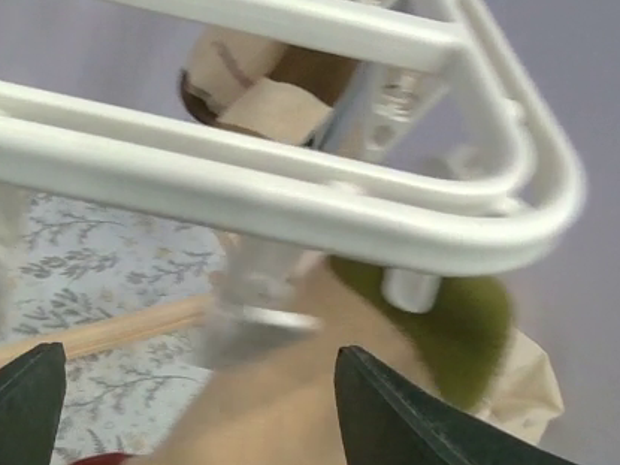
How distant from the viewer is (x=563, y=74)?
0.685 m

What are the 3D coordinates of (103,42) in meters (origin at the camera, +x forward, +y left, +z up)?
(0.668, 0.219, 0.201)

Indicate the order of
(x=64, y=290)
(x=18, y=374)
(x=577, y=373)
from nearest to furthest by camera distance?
1. (x=18, y=374)
2. (x=64, y=290)
3. (x=577, y=373)

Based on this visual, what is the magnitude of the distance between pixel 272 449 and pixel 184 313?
47.0 cm

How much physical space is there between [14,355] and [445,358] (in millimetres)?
467

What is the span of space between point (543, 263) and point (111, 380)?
0.470m

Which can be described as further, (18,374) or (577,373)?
(577,373)

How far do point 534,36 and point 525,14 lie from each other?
1.01 inches

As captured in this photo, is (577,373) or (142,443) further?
(577,373)

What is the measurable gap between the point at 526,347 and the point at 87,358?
1.477 ft

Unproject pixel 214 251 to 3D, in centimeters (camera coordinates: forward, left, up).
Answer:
(74.4, 11.3, -2.3)

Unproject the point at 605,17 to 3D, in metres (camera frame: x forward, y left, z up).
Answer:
(0.647, -0.266, 0.195)

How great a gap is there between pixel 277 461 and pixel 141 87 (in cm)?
61.0

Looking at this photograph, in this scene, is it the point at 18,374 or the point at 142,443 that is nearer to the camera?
the point at 18,374

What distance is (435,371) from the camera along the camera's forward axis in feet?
0.678

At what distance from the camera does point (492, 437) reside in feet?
0.310

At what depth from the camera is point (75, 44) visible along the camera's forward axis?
2.134 ft

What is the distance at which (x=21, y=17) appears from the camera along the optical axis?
0.596 meters

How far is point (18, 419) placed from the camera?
0.102m

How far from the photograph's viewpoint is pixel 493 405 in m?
0.668

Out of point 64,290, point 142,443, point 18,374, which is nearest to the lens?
point 18,374

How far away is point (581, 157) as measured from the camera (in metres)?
0.682

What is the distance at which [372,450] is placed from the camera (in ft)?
0.383
